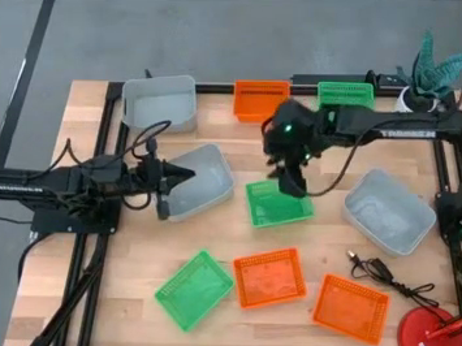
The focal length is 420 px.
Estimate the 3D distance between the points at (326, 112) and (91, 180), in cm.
48.6
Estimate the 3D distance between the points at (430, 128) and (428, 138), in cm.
2.8
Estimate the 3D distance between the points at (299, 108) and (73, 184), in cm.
48.8
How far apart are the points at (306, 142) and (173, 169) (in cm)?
31.3
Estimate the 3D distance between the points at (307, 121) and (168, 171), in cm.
34.5
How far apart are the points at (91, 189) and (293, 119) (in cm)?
43.0
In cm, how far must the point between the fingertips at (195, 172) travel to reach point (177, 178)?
4.9
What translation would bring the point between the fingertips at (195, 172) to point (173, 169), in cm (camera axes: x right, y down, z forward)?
-4.5, -0.7, -2.7
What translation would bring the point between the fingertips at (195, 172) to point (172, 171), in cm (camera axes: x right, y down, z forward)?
-4.7, -0.4, -3.1
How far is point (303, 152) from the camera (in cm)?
84.5
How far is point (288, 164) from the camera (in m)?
0.880
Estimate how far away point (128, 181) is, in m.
0.880
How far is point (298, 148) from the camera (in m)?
0.838
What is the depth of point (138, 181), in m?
0.881
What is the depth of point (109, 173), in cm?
80.2
